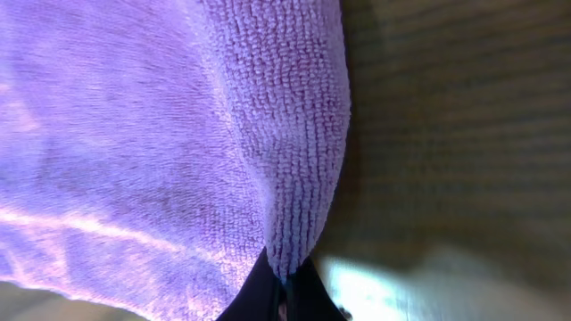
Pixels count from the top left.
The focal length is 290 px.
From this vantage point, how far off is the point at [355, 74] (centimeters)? ~8.4 cm
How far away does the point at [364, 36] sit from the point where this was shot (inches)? ~3.2 in
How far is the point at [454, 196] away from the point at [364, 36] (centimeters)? ~5.2 cm
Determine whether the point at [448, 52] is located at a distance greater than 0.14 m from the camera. No
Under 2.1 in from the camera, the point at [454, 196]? No
